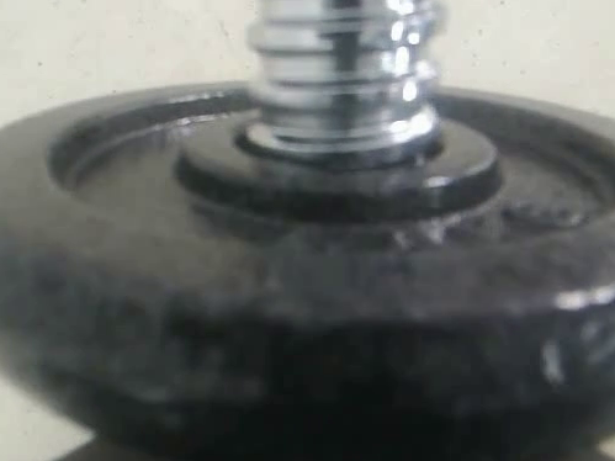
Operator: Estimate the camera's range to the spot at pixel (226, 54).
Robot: Looks like 21.2 centimeters.
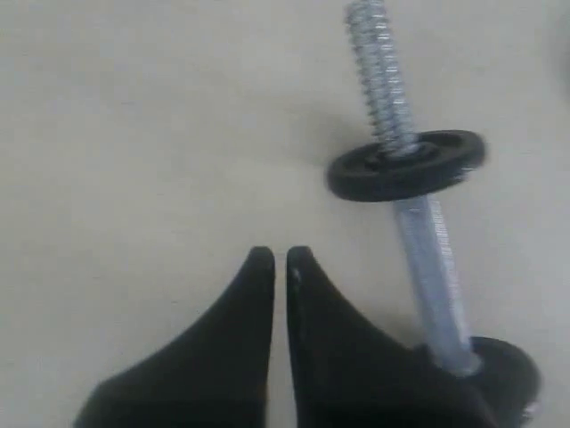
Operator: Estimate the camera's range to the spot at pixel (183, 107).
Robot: Looks like 29.0 centimeters.
